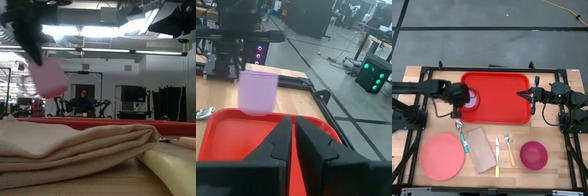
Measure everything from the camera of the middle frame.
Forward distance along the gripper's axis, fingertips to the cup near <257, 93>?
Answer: 24.7 centimeters
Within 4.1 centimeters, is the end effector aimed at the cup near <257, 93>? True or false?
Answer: false
